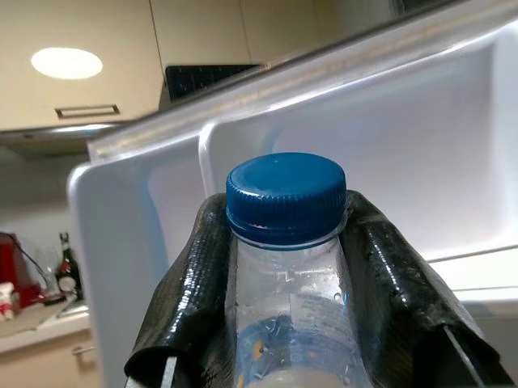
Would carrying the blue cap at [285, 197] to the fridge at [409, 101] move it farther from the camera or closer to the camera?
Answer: farther
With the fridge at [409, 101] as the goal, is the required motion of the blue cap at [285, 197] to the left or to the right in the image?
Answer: right
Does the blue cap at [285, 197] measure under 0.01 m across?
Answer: no
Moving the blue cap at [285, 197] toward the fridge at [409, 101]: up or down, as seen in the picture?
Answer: up
